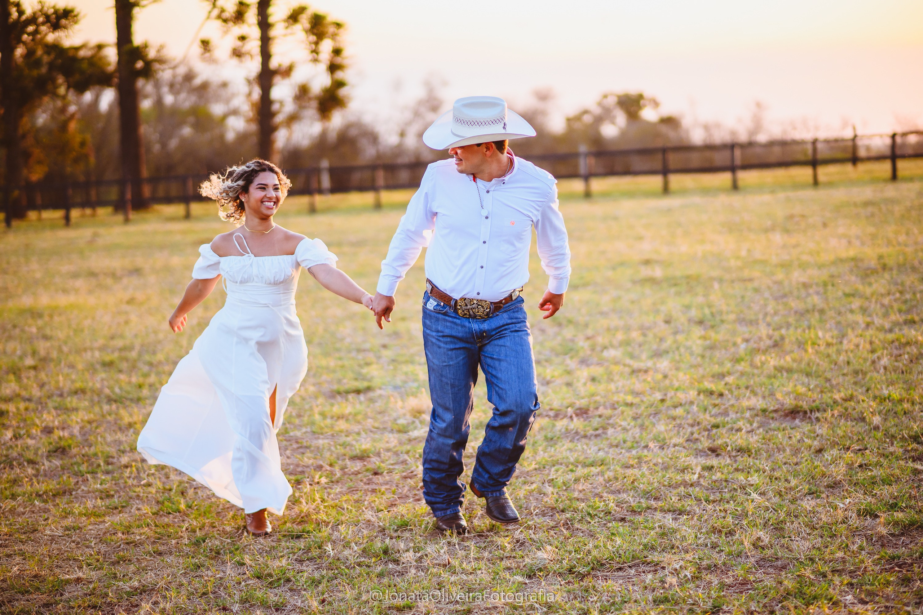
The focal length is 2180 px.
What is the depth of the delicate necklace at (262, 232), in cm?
883.0
